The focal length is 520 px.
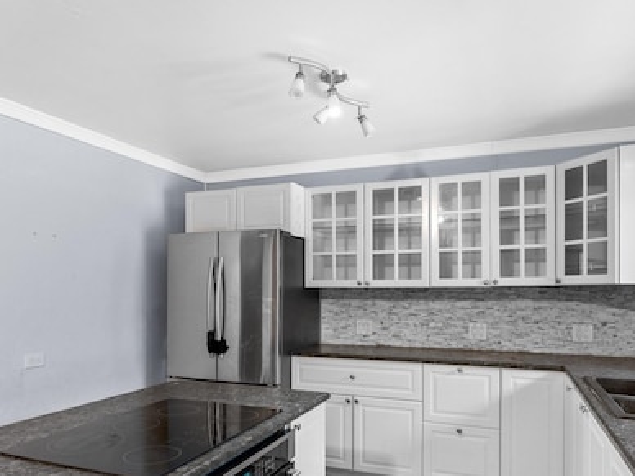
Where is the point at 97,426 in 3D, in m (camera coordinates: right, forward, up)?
(-0.74, 1.60, -0.63)

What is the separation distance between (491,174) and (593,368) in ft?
4.45

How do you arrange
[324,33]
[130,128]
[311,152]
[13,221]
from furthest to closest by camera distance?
[311,152]
[130,128]
[13,221]
[324,33]

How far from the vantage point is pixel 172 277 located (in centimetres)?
361

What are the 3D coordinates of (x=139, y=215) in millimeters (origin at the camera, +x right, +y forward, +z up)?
(-1316, 3722, 163)

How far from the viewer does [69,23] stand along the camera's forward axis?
202cm

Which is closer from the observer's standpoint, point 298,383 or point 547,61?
point 547,61

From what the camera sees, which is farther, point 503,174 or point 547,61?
point 503,174

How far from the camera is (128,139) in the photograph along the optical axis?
3.52 meters

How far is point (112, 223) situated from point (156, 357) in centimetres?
107

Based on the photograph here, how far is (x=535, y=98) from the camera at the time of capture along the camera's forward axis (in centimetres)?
302

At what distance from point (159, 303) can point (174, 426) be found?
233 cm

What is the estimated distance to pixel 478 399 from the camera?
317 cm

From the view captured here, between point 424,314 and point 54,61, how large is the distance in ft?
9.49

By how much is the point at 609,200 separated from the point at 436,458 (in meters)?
1.81

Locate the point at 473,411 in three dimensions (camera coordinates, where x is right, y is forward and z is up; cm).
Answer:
(94, 317, -107)

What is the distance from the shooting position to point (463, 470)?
124 inches

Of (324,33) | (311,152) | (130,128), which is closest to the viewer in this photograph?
(324,33)

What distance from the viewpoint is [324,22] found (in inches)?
82.3

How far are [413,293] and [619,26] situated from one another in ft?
7.03

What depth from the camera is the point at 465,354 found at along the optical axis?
3569mm

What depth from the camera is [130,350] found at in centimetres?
348

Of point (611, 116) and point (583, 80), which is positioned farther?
point (611, 116)
